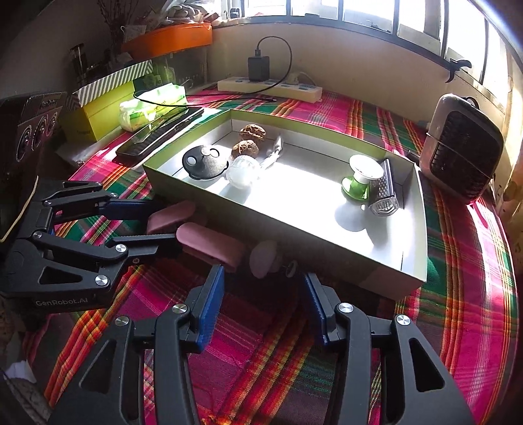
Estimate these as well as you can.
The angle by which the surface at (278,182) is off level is 1 deg.
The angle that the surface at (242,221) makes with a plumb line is 0 deg.
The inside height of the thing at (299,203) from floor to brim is 3 cm.
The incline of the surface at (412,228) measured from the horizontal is 89 deg.
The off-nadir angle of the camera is 41 deg.
